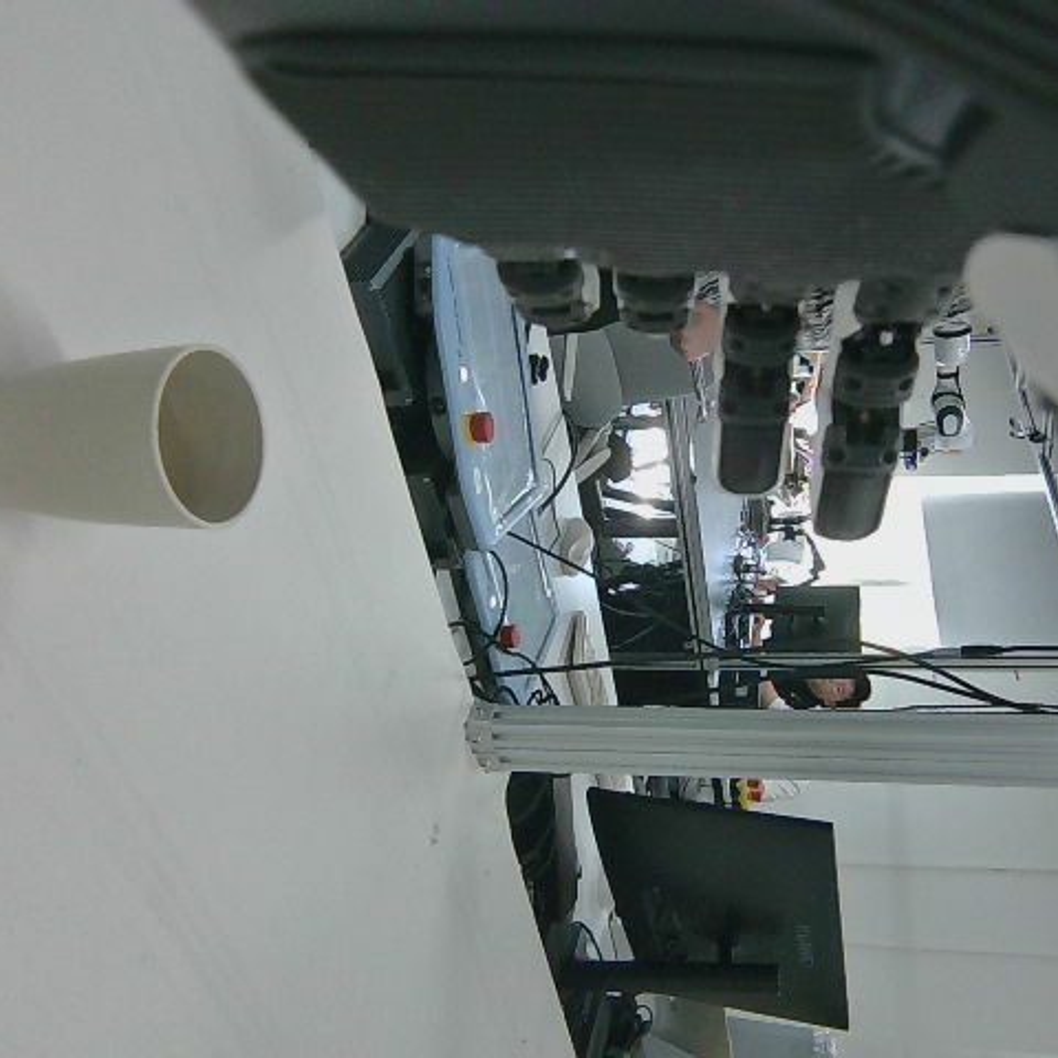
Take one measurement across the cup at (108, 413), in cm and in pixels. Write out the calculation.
Physical size: about 6.8 cm
Edges: (108, 355), (108, 521)
Size in pixels = 521 - 355 = 166 px
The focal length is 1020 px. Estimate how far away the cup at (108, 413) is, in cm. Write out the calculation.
Distance = focal length * physical size / size in pixels = 1020 * 6.8 / 166 = 41.8 cm
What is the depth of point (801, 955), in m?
1.408
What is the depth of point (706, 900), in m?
1.388
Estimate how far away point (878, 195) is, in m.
0.082
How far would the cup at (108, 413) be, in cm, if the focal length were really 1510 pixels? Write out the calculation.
Distance = focal length * physical size / size in pixels = 1510 * 6.8 / 166 = 61.9 cm
